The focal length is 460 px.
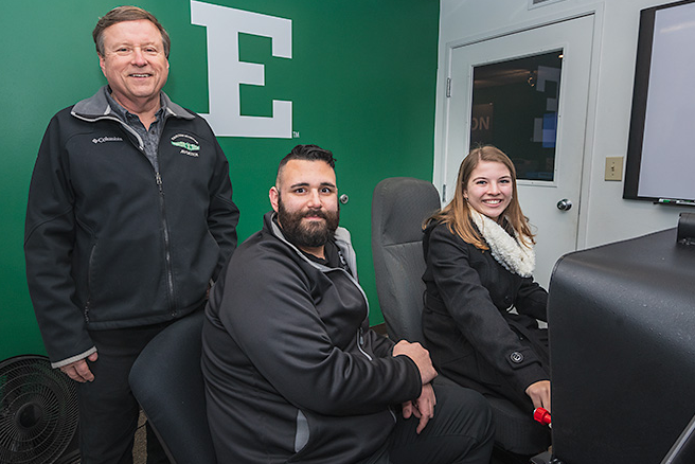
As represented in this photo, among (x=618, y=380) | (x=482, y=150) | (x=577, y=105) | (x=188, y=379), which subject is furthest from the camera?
(x=577, y=105)

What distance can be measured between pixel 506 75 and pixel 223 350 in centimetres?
266

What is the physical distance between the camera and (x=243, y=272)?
113 centimetres

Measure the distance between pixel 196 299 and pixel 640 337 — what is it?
1.40m

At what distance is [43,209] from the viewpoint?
4.72 feet

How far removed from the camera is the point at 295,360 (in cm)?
103

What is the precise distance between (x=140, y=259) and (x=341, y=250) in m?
0.66

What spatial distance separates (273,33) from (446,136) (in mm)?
1454

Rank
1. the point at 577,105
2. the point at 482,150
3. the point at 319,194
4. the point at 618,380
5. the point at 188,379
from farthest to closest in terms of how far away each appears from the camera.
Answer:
1. the point at 577,105
2. the point at 482,150
3. the point at 319,194
4. the point at 188,379
5. the point at 618,380

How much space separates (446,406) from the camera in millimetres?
1379

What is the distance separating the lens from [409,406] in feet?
4.24

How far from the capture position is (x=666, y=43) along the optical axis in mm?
2141

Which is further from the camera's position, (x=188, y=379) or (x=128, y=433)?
(x=128, y=433)

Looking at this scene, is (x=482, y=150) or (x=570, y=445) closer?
(x=570, y=445)

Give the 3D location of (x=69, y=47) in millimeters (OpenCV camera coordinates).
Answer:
(-1238, -823, 2068)

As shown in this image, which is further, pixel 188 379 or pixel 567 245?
pixel 567 245

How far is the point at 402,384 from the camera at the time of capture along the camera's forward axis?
119cm

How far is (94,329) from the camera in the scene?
1.50 m

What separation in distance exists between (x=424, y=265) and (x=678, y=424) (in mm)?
1347

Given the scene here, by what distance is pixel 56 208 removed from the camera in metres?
1.45

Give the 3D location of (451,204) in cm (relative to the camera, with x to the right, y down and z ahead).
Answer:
(41, -11, 178)

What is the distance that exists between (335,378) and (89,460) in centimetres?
103

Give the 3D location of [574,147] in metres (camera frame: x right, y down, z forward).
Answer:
(1.32, -0.49, 2.61)
